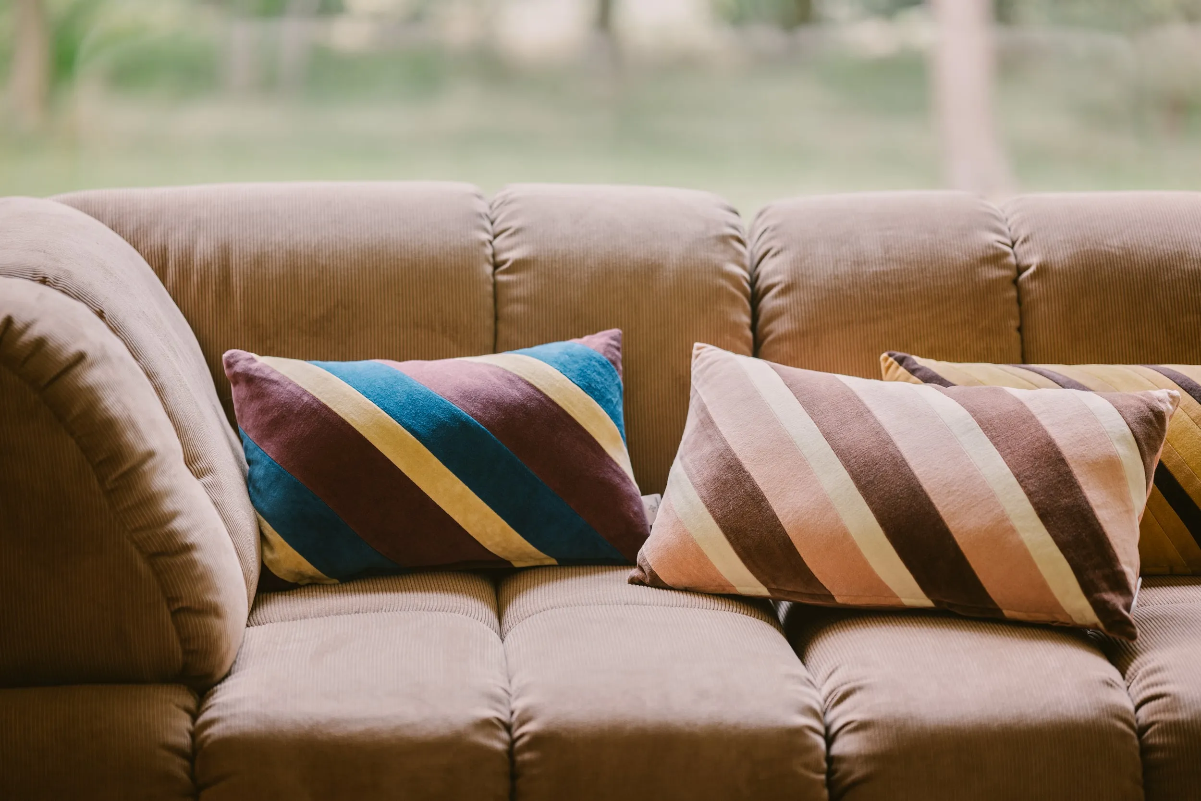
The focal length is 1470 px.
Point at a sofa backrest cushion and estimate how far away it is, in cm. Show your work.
Location: (315, 265)
Opposite edges: (59, 201), (491, 287)
Apparent size = √((491 - 59)² + (287 - 201)²) = 440 px
Physical size ≈ 60.6 cm
Distance = focal length · physical size / apparent size = 1470 · 60.6 / 440 = 202.5 cm
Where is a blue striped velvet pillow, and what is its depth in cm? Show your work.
Location: (437, 460)
Opposite edges: (246, 460), (628, 456)
Apparent size = √((628 - 246)² + (460 - 456)²) = 382 px
Physical size ≈ 47.9 cm
Distance = focal length · physical size / apparent size = 1470 · 47.9 / 382 = 184.3 cm
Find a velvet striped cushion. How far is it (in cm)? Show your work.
Location: (909, 495)
Opposite edges: (669, 480), (1140, 504)
Apparent size = √((1140 - 669)² + (504 - 480)²) = 472 px
Physical size ≈ 56.1 cm
Distance = focal length · physical size / apparent size = 1470 · 56.1 / 472 = 174.7 cm
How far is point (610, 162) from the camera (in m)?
2.612
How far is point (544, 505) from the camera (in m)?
1.852
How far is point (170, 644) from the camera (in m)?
1.563
